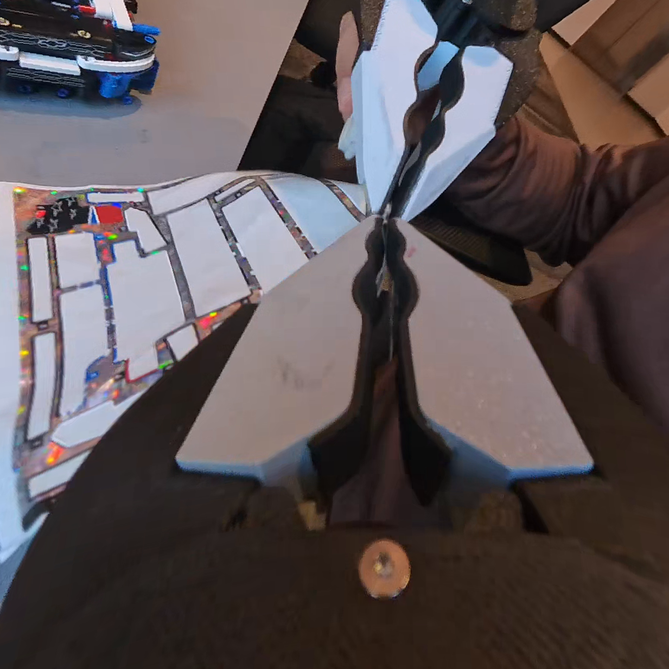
Taking depth into account, the spot at pixel 39,97 and the spot at pixel 321,178 are 17.0 centimetres apart.
Taking depth into account, the spot at pixel 574,317 and the spot at pixel 135,38 are 30.4 centimetres apart.
Taking depth into account, the spot at pixel 318,611 and the spot at pixel 17,374 are 17.8 centimetres apart.
The z-distance from the camera to the spot at pixel 321,178 is 32.0 centimetres.
From where the picture was taken, the spot at pixel 17,374 is about 18.6 centimetres away.
From where the picture was taken, the spot at pixel 227,267 is about 24.8 centimetres away.
The image puts the spot at pixel 135,38 at a depth of 23.6 centimetres.
